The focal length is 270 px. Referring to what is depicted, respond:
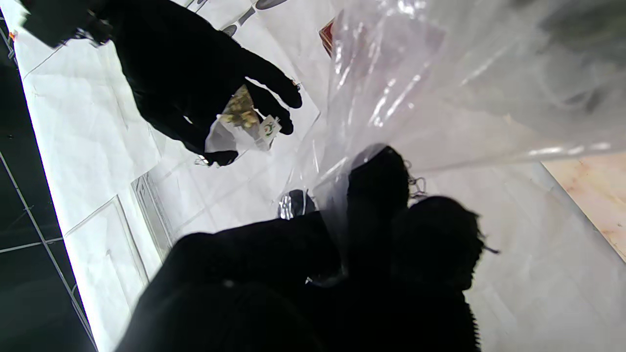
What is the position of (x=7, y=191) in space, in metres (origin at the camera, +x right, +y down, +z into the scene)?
(-1.791, 0.051, 1.531)

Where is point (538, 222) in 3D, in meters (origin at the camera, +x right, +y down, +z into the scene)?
(0.341, 0.060, 0.400)

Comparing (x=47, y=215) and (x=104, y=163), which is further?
(x=47, y=215)

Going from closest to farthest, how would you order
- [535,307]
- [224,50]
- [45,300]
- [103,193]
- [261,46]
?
[224,50] → [535,307] → [261,46] → [103,193] → [45,300]

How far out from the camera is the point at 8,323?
4.346ft

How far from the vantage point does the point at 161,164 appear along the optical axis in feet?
1.88

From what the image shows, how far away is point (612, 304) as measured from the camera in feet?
1.21

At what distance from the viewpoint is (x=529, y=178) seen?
40.6cm

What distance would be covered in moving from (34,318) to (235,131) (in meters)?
2.03

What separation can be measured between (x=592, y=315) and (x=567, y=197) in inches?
6.68

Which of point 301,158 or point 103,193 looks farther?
point 103,193

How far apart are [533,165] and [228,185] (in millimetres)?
519

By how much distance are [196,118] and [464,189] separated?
401 mm

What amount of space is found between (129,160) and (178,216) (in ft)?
0.61

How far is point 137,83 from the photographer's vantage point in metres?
0.21

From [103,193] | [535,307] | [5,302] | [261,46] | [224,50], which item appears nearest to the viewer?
[224,50]

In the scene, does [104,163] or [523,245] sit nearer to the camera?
[523,245]

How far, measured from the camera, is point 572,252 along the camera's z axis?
0.39 meters

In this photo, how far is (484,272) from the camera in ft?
1.35

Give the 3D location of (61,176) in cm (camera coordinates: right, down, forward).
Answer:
(-60.9, -1.5, 63.9)

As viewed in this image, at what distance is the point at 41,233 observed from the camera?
5.197ft

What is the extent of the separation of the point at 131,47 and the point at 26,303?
201.1cm

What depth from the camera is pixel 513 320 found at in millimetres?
395
